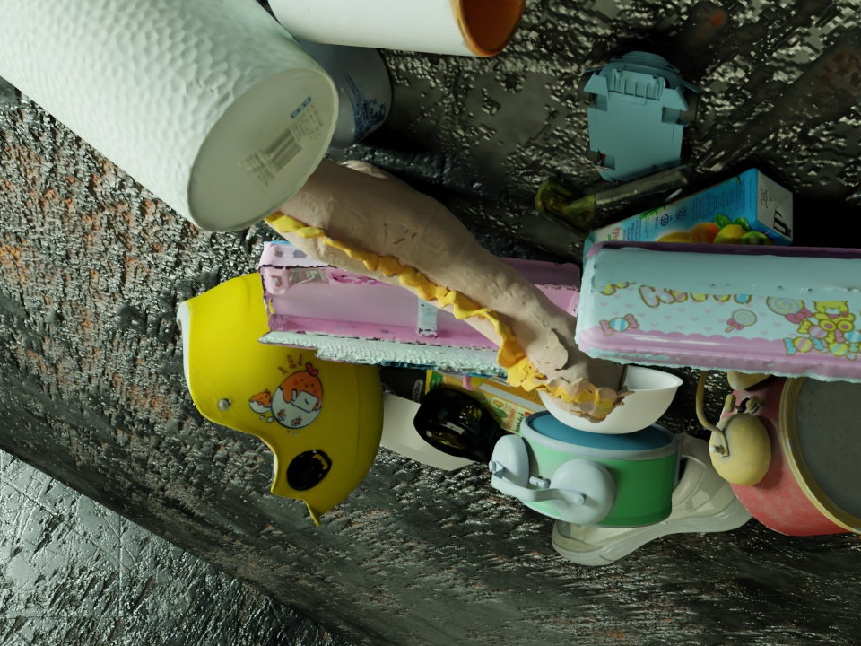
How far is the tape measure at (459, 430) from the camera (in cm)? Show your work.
Edges: (419, 402), (497, 441)
Actual size ≈ 7.7 cm
Size in pixels = √((497 − 419)² + (441 − 402)²) = 87 px
Focal length ≈ 820 px
Distance from the camera = focal length × actual size ÷ size in pixels = 820 × 7.7 ÷ 87 = 72.6 cm
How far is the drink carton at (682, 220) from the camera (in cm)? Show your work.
Edges: (589, 232), (793, 219)
Actual size ≈ 12.1 cm
Size in pixels = √((793 − 589)² + (232 − 219)²) = 204 px
Distance from the camera = focal length × actual size ÷ size in pixels = 820 × 12.1 ÷ 204 = 48.6 cm
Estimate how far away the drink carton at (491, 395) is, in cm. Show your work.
Edges: (428, 370), (526, 415)
Actual size ≈ 9.7 cm
Size in pixels = √((526 − 428)² + (415 − 370)²) = 108 px
Distance from the camera = focal length × actual size ÷ size in pixels = 820 × 9.7 ÷ 108 = 73.6 cm
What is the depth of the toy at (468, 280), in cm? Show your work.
Edges: (300, 189), (622, 395)
Actual size ≈ 23.5 cm
Size in pixels = √((622 − 300)² + (395 − 189)²) = 382 px
Distance from the camera = focal length × actual size ÷ size in pixels = 820 × 23.5 ÷ 382 = 50.4 cm
